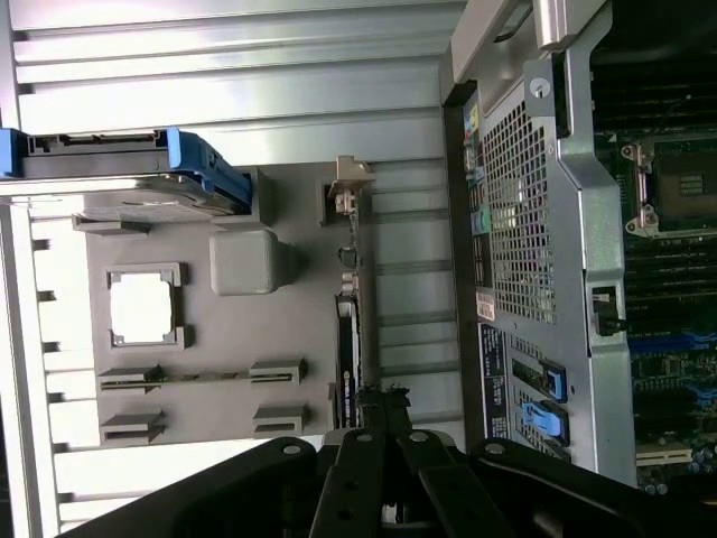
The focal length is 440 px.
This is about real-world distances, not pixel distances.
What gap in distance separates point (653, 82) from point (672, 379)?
221 millimetres

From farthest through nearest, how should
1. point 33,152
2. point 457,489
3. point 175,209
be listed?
point 175,209 > point 33,152 > point 457,489

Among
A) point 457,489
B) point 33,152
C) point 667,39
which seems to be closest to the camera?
point 457,489

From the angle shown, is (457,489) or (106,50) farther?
(106,50)

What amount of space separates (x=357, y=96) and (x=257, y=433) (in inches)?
10.23

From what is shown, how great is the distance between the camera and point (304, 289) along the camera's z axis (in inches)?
13.13

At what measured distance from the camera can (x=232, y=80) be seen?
335mm

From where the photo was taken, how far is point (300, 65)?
1.098ft

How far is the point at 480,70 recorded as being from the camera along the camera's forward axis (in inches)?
10.67

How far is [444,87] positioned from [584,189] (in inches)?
6.80

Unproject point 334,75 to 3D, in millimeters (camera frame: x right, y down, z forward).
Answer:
(-18, -151, 335)

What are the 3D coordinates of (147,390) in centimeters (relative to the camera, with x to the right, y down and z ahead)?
(-14.9, 8.2, 31.0)

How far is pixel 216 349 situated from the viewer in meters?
0.333

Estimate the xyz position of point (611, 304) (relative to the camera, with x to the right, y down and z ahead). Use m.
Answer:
(0.102, 0.012, 0.176)

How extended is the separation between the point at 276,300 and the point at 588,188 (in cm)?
22.7

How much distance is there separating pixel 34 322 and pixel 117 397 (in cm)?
9.0

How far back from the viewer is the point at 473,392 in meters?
0.329

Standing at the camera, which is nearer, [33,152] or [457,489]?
[457,489]

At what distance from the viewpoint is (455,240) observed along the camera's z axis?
0.326m

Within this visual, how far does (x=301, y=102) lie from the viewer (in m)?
0.335

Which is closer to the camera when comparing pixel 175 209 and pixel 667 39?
pixel 175 209

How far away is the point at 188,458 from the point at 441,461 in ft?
1.004

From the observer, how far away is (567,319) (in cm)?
19.2
